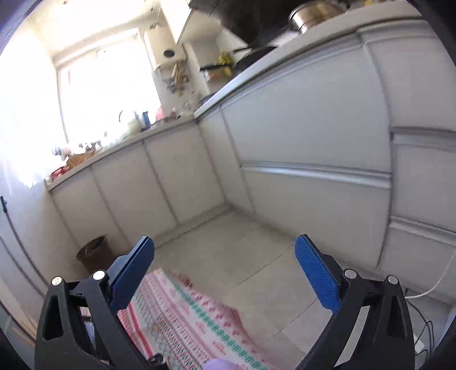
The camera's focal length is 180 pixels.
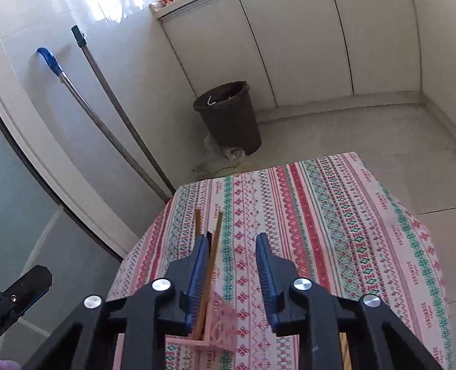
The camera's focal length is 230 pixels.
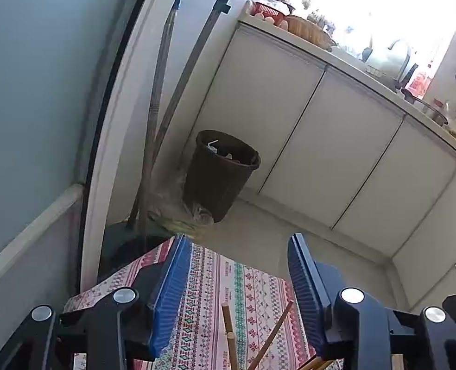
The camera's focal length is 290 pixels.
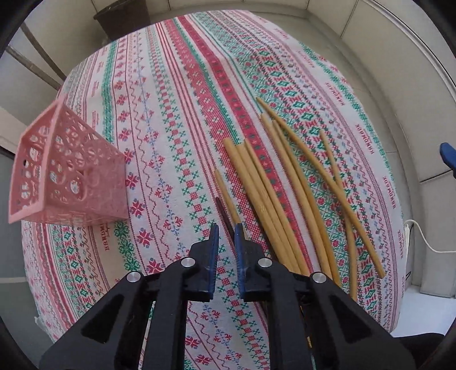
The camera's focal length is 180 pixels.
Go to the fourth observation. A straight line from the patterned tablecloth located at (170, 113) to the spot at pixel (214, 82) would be 64 millimetres long.
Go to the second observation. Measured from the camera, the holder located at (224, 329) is 245 millimetres away.
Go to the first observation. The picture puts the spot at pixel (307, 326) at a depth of 376 millimetres.
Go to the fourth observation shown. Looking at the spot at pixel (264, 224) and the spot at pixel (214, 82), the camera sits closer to the spot at pixel (264, 224).
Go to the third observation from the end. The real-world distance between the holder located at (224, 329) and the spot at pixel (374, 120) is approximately 1073 millimetres.
